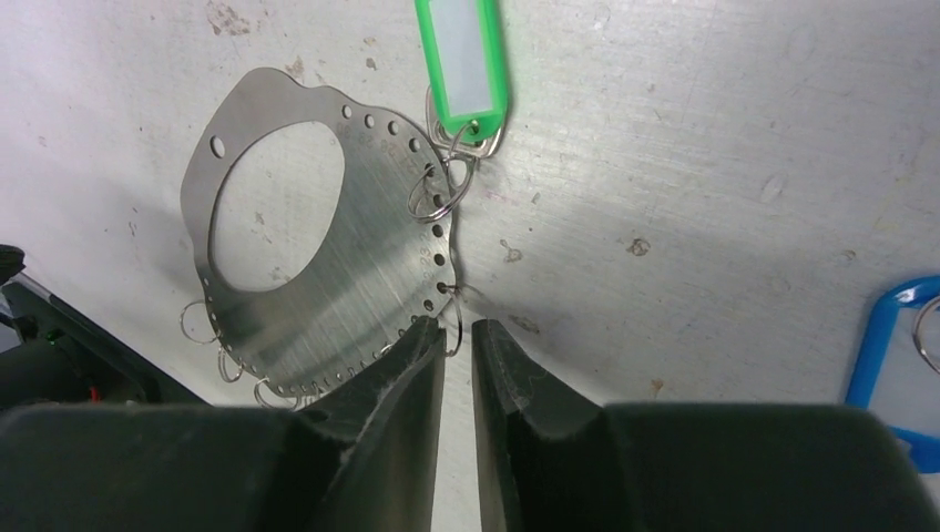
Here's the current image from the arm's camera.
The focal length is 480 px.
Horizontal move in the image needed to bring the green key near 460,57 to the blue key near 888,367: right.
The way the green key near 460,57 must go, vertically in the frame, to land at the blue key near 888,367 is down.
